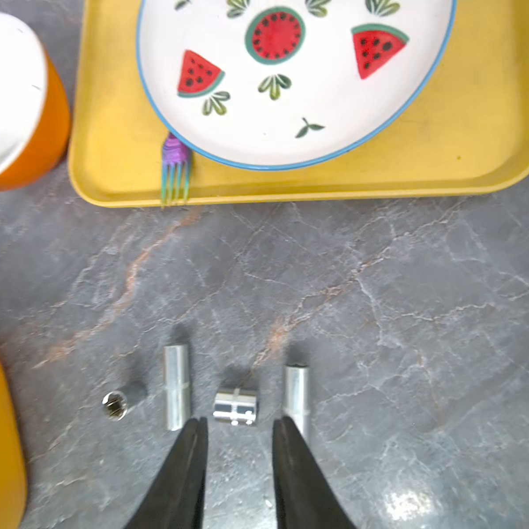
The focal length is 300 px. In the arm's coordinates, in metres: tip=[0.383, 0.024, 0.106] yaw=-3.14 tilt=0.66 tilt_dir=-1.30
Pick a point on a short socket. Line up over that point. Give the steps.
Short socket: at (235, 407)
Where the gripper would land: (271, 375)
Error right in the picture ≈ -0.019 m
Error up in the picture ≈ -0.015 m
Picture right, in the arm's axes = (cos(yaw), sin(yaw)) = (cos(-3.14), sin(-3.14)) = (-1.000, -0.002)
Picture up, in the arm's axes = (-sin(yaw), cos(yaw)) = (0.002, -1.000)
Move = error right × picture right + error up × picture up = -0.019 × (-1.000, -0.002) + (-0.015) × (0.002, -1.000) = (0.019, 0.015) m
Target = tip + move = (0.383, 0.024) + (0.019, 0.015) = (0.402, 0.039) m
Distance to move = √(0.019² + 0.015²) = 0.024 m
Lined up to begin with (within 0.02 m)? 0.024 ≥ 0.02, so no
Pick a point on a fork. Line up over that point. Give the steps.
Fork: at (175, 176)
Where the gripper would land: (271, 375)
Error right in the picture ≈ -0.067 m
Error up in the picture ≈ 0.127 m
Picture right, in the arm's axes = (cos(yaw), sin(yaw)) = (cos(-3.14), sin(-3.14)) = (-1.000, -0.002)
Picture up, in the arm's axes = (-sin(yaw), cos(yaw)) = (0.002, -1.000)
Move = error right × picture right + error up × picture up = -0.067 × (-1.000, -0.002) + 0.127 × (0.002, -1.000) = (0.067, -0.127) m
Target = tip + move = (0.383, 0.024) + (0.067, -0.127) = (0.450, -0.103) m
Distance to move = √(0.067² + (-0.127)²) = 0.144 m
Lined up to begin with (within 0.02 m)? 0.144 ≥ 0.02, so no
